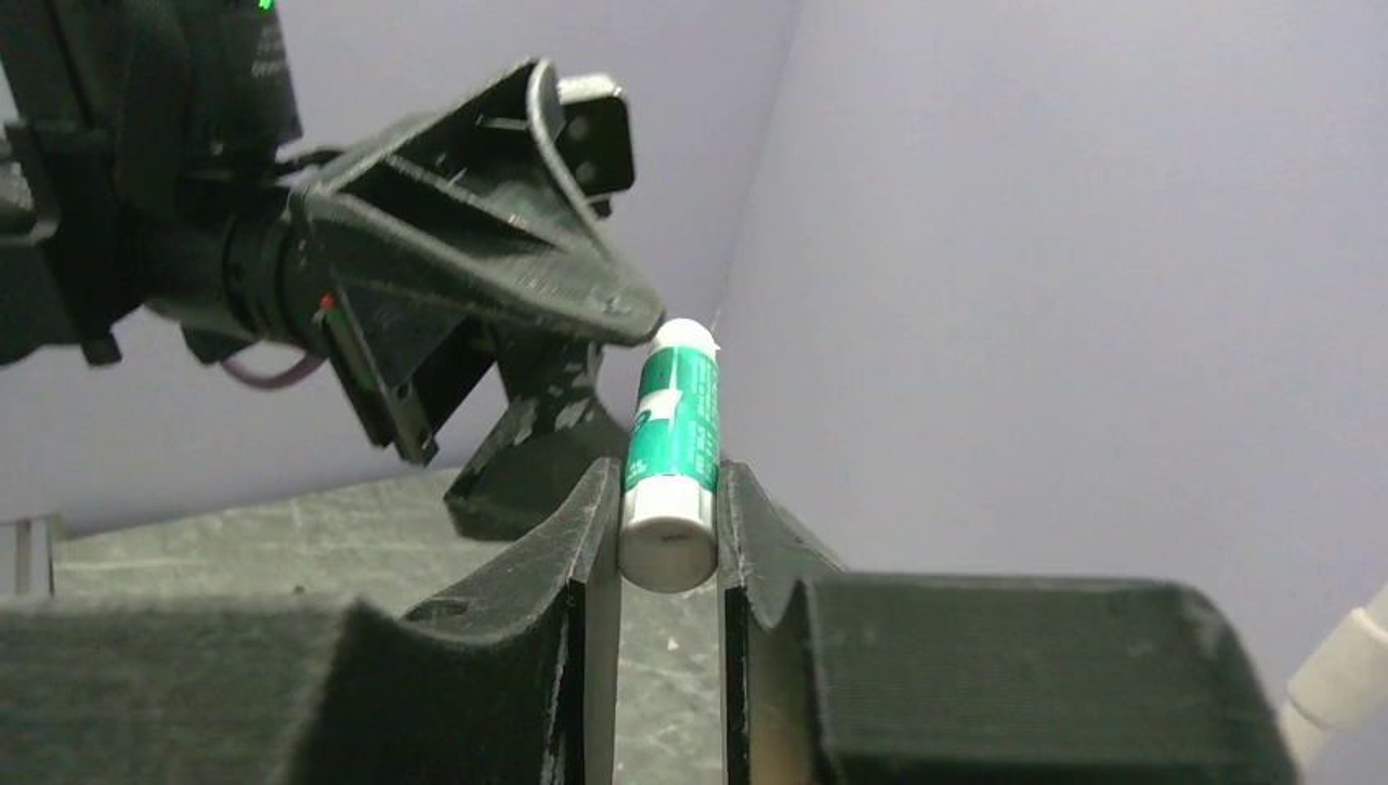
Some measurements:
What width must the gripper clear to close on the glue stick @ (666, 543)? [metres] Roughly is fine.
0.02 meters
I want to know how far the glue stick @ (666, 543) is from the camera. [metres] Roughly is fine.
0.13 meters
